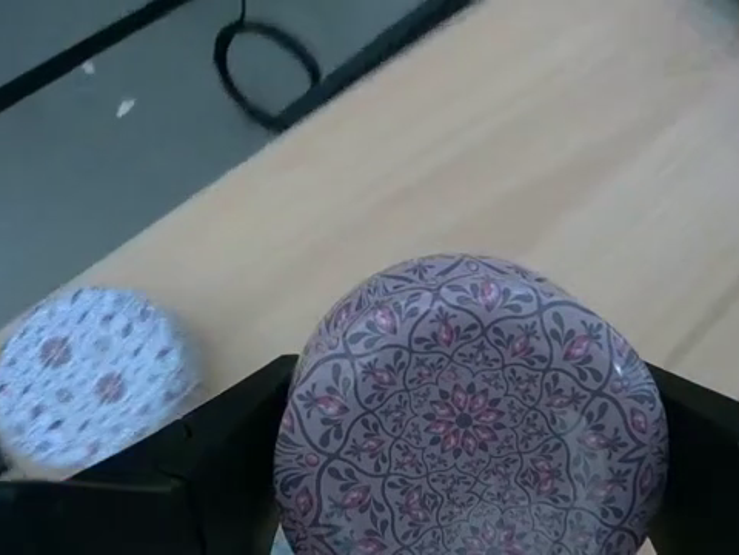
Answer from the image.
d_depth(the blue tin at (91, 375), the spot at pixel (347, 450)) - 10 cm
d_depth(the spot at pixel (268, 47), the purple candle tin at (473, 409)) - 133 cm
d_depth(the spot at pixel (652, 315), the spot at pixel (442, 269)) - 14 cm
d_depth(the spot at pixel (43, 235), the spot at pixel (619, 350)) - 121 cm
